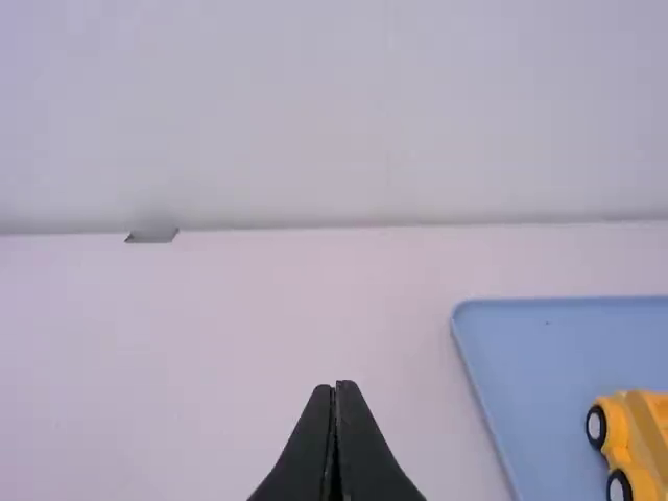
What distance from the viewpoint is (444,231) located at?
1.861 feet

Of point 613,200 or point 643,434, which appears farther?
point 613,200

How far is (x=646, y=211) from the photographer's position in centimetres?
60.3

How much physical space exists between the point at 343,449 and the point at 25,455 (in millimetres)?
335

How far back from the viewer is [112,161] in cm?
55.3

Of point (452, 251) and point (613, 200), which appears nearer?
point (452, 251)

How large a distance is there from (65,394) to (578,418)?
0.410 meters

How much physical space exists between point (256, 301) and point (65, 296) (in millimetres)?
213

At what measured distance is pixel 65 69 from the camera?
493 mm

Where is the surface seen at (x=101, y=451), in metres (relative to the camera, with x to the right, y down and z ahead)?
(-0.168, 0.141, 0.292)

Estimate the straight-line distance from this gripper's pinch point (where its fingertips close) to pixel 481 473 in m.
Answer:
0.236

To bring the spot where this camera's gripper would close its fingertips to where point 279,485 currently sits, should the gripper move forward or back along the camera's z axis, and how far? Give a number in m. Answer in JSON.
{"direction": "back", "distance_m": 0.040}

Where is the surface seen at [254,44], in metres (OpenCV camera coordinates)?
(-0.096, -0.250, 0.481)

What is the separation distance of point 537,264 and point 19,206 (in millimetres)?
710

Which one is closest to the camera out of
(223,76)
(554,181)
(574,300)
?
(574,300)

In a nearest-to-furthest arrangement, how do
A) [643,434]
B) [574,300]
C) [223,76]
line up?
[643,434]
[574,300]
[223,76]

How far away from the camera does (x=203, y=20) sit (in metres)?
0.467

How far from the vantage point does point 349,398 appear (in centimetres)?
8.2

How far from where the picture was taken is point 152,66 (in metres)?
0.492

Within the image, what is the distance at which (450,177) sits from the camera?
570mm

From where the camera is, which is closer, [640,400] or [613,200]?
[640,400]

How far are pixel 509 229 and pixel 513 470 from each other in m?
0.368

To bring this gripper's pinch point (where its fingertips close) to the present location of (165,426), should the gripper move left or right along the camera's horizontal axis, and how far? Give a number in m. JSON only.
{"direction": "left", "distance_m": 0.130}

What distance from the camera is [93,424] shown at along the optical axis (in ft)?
1.018

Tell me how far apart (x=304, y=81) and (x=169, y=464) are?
0.429 meters

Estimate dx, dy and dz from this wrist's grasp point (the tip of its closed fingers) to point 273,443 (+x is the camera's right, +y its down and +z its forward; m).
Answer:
(-0.045, 0.102, 0.203)

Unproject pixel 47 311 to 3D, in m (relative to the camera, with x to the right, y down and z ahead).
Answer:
(-0.302, 0.059, 0.425)
